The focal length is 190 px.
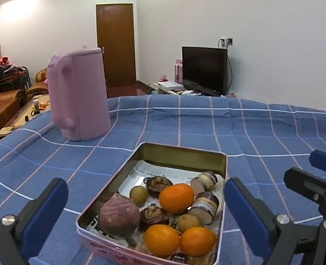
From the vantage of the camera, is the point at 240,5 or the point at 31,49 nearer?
the point at 240,5

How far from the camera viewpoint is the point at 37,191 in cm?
25.2

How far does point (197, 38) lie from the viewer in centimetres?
207.4

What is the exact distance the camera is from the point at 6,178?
254mm

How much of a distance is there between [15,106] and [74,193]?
3.08 metres

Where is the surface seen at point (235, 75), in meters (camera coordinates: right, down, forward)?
(0.708, -0.542, 1.666)

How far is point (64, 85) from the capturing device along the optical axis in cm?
36.4

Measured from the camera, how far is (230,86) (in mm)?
1757

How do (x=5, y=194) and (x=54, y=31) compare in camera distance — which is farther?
(x=54, y=31)

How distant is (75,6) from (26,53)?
1.52m

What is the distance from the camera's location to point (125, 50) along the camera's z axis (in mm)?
4098

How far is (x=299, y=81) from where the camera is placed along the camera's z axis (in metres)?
1.05

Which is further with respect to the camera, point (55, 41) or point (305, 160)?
point (55, 41)

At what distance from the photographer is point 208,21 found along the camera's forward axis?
178.9 centimetres

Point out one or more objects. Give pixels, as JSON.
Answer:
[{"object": "tin", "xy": [222, 161]}]

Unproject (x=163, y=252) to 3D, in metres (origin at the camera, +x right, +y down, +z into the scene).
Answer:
(0.004, 0.127, 0.170)

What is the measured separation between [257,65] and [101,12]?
12.159 ft

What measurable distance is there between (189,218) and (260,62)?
154.1 centimetres
